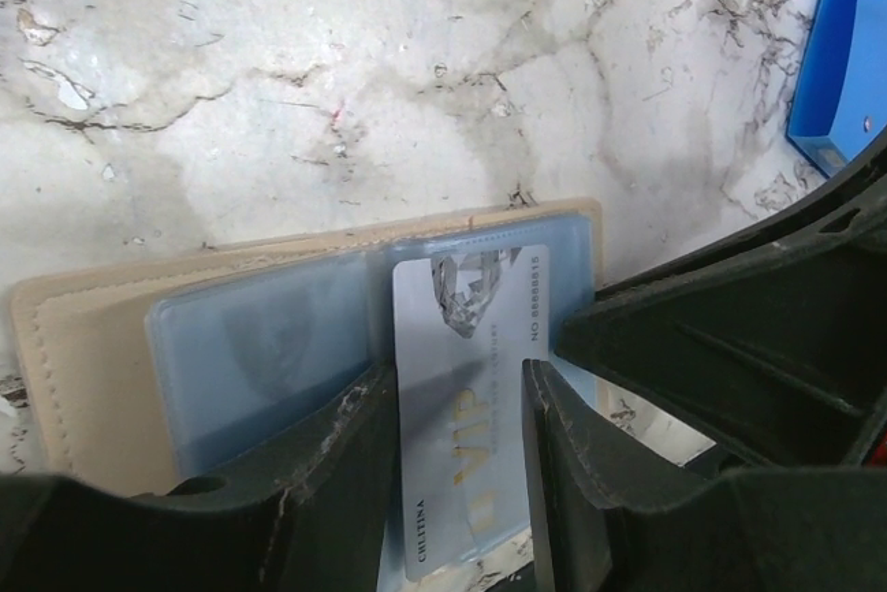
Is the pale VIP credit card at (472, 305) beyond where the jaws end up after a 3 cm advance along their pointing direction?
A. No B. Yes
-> A.
